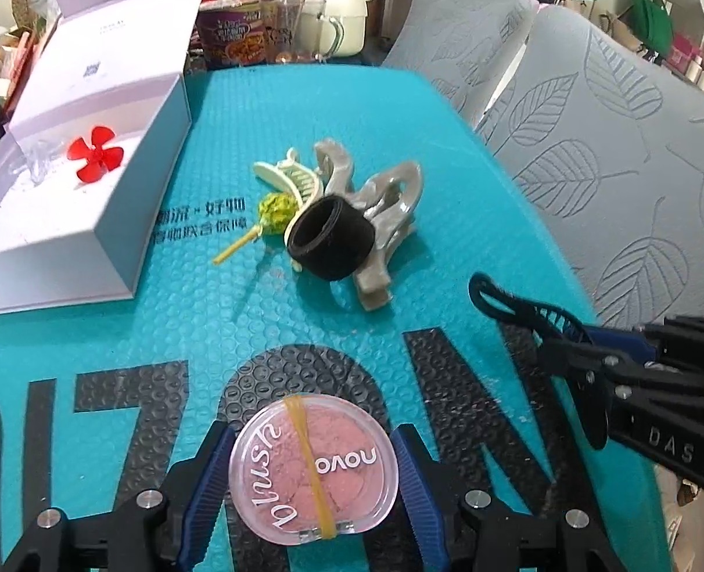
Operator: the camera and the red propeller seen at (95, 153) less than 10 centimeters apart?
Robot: No
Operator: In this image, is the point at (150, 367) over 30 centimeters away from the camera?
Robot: No
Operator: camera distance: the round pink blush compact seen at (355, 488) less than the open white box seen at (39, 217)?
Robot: Yes
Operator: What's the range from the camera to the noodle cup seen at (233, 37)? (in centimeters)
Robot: 39.7
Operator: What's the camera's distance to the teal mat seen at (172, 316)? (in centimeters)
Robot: 17.8
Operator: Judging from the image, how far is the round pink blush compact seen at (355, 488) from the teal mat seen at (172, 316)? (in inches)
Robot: 5.4
